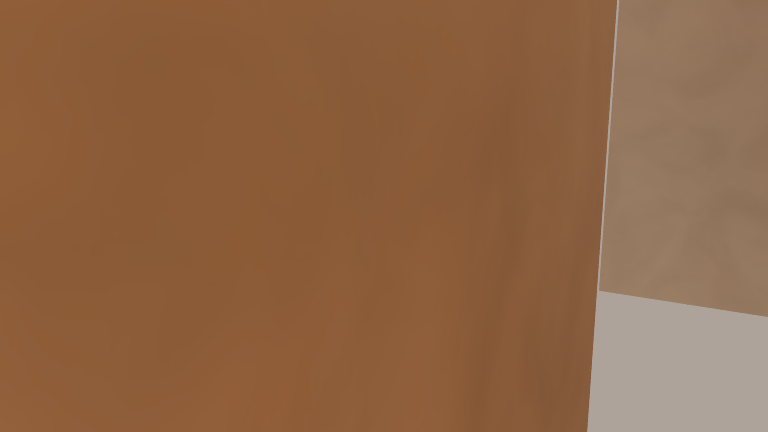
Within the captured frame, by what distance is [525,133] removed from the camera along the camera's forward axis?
0.996 metres

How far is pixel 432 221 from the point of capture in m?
0.726

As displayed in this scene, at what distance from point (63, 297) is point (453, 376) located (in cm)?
57.7

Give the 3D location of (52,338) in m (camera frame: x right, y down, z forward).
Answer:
(-0.151, 0.056, 0.329)

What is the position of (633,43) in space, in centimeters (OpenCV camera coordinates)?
(132.0, -91.2, 380.6)

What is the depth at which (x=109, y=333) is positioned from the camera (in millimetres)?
359

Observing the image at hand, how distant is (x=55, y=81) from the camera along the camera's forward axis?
31.5cm

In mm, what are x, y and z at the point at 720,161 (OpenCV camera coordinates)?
(1765, -286, 3774)

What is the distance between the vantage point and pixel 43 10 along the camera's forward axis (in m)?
0.305

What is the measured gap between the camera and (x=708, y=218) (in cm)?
388.0

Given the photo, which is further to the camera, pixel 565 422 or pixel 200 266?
pixel 565 422

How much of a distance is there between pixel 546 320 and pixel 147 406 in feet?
3.141

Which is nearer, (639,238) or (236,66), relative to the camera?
(236,66)

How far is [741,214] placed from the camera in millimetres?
3800

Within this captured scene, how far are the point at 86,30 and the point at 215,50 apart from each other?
89mm

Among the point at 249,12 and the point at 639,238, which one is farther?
the point at 639,238

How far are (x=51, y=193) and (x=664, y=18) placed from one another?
387.5 cm

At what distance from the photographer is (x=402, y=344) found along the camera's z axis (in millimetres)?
693

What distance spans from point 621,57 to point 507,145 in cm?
322.0

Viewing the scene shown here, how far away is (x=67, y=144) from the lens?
1.063ft

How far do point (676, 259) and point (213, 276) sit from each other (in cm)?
399.3

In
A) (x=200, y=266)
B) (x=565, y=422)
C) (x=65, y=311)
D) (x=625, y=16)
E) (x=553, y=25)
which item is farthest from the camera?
(x=625, y=16)

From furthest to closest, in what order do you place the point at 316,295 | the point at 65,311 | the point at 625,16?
the point at 625,16 → the point at 316,295 → the point at 65,311
